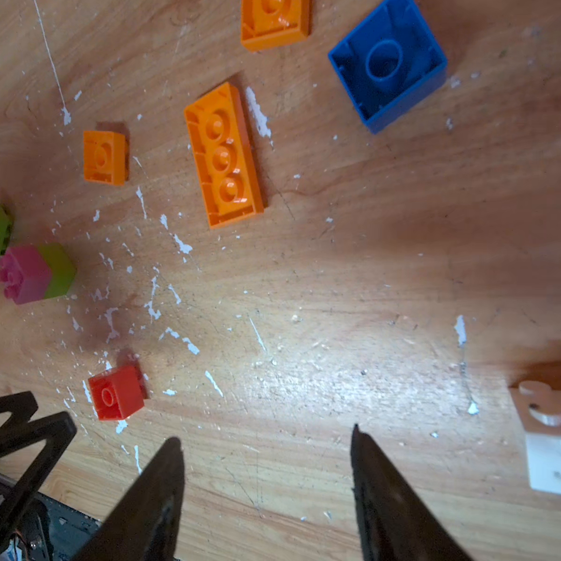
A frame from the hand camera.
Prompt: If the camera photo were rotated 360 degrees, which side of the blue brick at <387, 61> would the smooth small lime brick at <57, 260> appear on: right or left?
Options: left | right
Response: left

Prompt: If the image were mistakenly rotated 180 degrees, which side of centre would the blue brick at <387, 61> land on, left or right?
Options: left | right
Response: left

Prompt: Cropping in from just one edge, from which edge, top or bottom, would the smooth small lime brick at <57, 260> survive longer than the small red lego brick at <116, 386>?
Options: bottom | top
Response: bottom

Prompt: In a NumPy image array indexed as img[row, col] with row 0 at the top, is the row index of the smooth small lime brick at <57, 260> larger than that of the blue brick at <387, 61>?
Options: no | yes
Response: yes

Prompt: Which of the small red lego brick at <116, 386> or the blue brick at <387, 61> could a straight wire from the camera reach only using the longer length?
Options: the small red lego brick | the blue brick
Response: the small red lego brick

